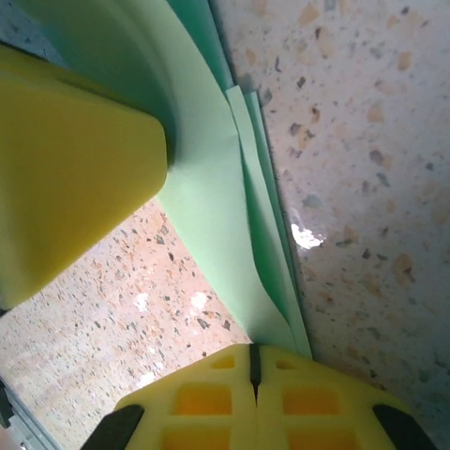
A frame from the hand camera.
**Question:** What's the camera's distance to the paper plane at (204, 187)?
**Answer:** 0.081 m

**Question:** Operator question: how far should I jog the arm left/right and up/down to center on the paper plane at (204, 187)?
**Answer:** left by 0.012 m, then up by 0.045 m

